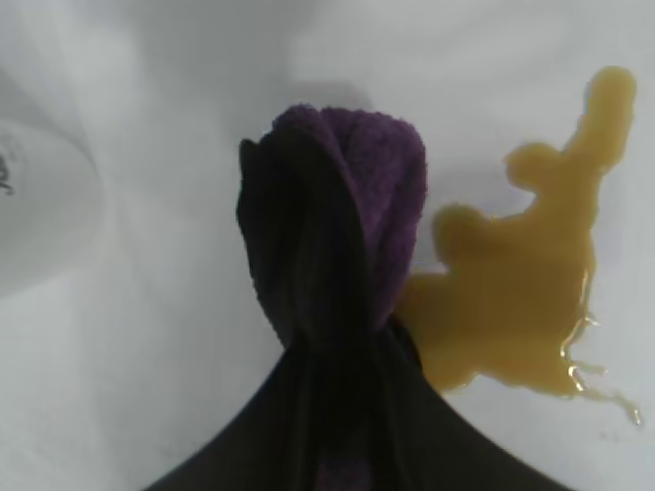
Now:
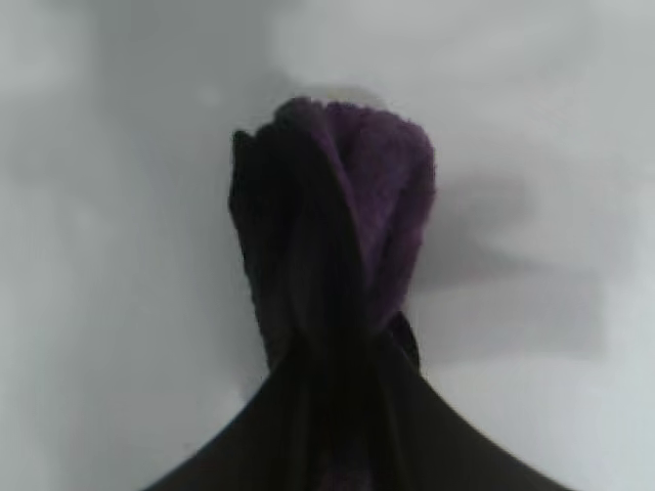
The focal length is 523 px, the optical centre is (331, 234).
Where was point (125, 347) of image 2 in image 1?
hidden
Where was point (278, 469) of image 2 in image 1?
on the gripper
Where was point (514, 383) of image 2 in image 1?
out of view
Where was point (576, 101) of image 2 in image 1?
out of view
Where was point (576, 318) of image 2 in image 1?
out of view
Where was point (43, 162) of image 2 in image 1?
hidden
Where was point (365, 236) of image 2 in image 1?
moved
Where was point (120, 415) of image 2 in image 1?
hidden
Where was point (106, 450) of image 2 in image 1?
hidden
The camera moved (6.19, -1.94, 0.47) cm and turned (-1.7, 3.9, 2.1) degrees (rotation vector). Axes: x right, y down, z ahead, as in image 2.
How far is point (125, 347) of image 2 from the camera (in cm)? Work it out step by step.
Same point in image 1: hidden, so can't triangulate
Estimated depth ~ 16.6 cm
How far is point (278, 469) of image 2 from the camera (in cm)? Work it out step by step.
Same point in image 1: it moves with the camera, so can't triangulate
Estimated depth ~ 6.7 cm
